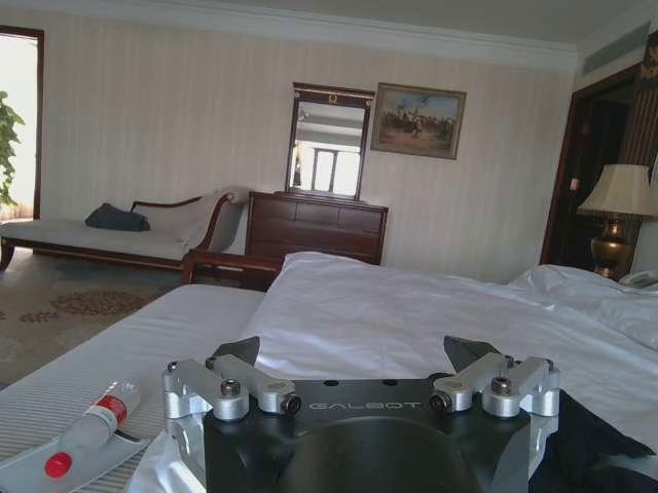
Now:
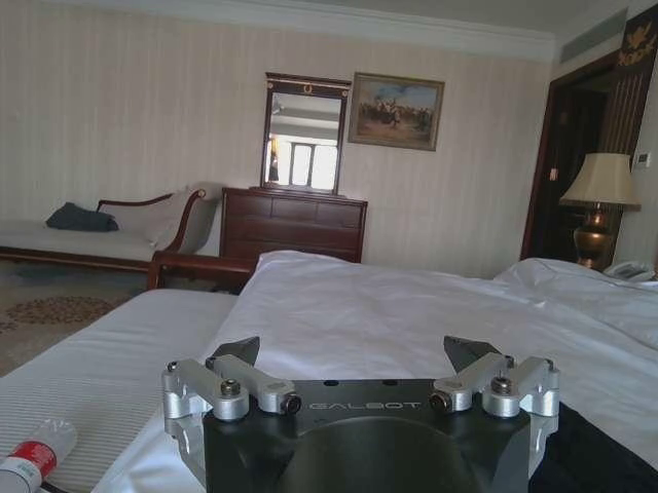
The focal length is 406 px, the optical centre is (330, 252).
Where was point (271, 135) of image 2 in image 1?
[296, 141]
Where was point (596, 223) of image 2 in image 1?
[614, 233]
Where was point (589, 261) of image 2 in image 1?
[606, 270]
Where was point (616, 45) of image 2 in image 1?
[638, 58]
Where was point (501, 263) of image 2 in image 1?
[519, 269]
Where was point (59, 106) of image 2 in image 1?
[99, 112]
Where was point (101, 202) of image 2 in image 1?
[135, 203]
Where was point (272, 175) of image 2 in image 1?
[297, 180]
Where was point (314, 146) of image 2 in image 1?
[337, 152]
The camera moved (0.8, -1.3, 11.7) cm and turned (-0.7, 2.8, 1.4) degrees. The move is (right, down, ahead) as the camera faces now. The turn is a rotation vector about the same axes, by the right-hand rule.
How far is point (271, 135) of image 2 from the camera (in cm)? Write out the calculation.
Same point in image 1: (296, 141)
Lens distortion: small
Corrected for the turn = (296, 141) rotated by (0.7, -2.8, -1.4) degrees = (273, 136)
Shift in x = 273 - 271 = 2 px, too small to triangulate
Depth by eye ~ 351.1 cm
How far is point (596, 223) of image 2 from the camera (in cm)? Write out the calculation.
Same point in image 1: (614, 233)
Lens distortion: small
Corrected for the turn = (614, 233) rotated by (0.7, -2.8, -1.4) degrees = (585, 222)
Shift in x = 585 - 596 = -11 px
Pixels from centre = 585 - 330 = 255 px
Depth = (focal length * move right - pixels from centre * move ahead) / shift = (406 * 0.8 - 255 * 11.7) / (-11) = (324.8 - 2983.5) / (-11) = -2658.7 / (-11) = 241.7 cm
